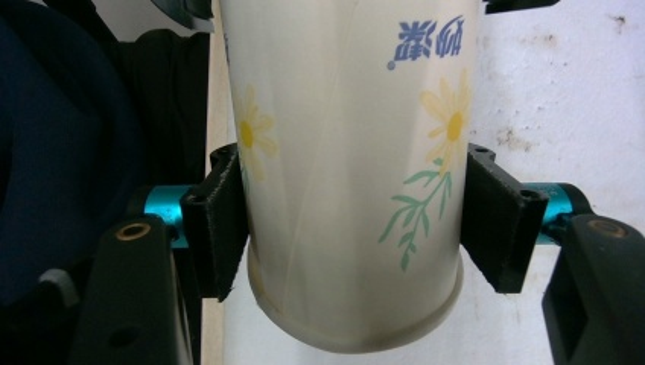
Estimate how far from the lens the flowered cup at x=350, y=175 is. Use inches.
about 2.8 inches
Distance, the spot at x=270, y=169 to the spot at x=382, y=344 (inches)?
about 2.1 inches
Work out how much farther the spot at x=601, y=190 lies from the camera than the spot at x=276, y=104 does. Use inches.
about 5.0 inches
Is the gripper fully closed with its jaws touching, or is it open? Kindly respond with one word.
Open
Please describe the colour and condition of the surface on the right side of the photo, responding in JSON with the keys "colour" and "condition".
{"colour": "white", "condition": "marked with brownish stains"}
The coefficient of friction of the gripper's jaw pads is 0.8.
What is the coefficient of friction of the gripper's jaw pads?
The coefficient of friction of the gripper's jaw pads is 0.8.
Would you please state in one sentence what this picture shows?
The picture shows a pale cup decorated with yellow flowers and green leaves, positioned between the two black jaws of a gripper.
Give me the depth of the spot at x=543, y=29. Use inches.
about 8.5 inches
